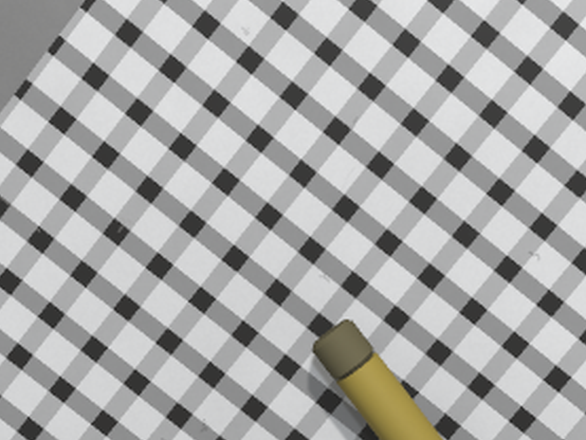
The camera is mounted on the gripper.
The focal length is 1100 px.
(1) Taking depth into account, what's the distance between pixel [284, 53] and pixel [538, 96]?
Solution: 5.4 centimeters
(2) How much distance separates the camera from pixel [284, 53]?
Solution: 23.3 centimeters
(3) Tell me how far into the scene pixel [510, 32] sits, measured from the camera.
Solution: 22.6 centimeters
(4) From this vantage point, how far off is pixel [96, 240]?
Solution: 24.2 centimeters
